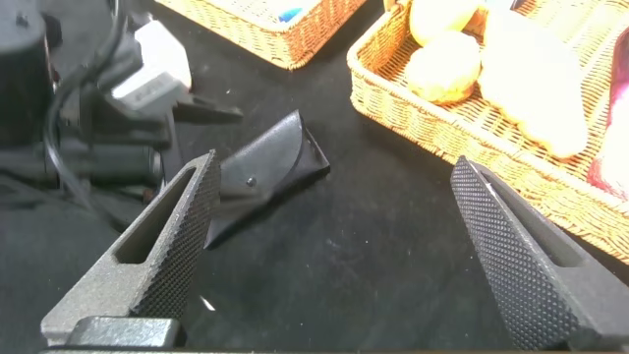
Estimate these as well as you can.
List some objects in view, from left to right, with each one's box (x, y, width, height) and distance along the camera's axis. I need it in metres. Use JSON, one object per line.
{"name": "wicker basket", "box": [157, 0, 209, 70], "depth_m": 0.398}
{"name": "black leather pouch", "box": [205, 111, 124, 136], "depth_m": 0.328}
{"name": "wicker basket", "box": [348, 0, 281, 264], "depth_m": 0.273}
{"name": "yellow fruit", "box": [406, 31, 75, 73], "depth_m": 0.325}

